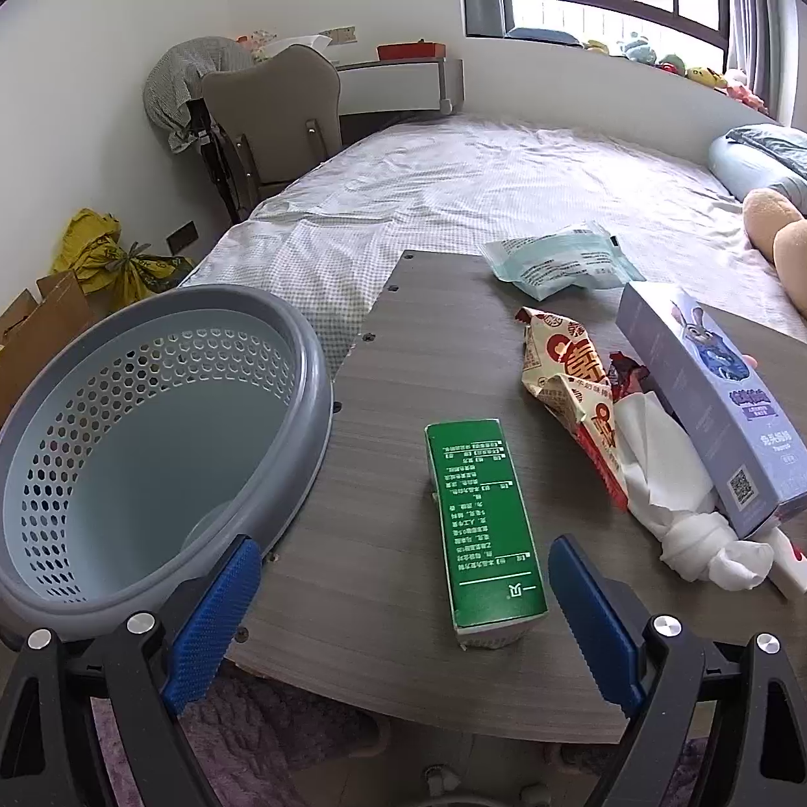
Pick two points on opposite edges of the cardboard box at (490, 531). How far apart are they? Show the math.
Real size ≈ 2.8 cm
Opposite edges: (442, 539), (528, 526)
Size in the image = sqrt((528 - 442)^2 + (539 - 526)^2) = 87 px
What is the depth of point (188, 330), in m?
0.29
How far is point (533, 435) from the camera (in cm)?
19.2
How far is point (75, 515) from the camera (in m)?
0.25
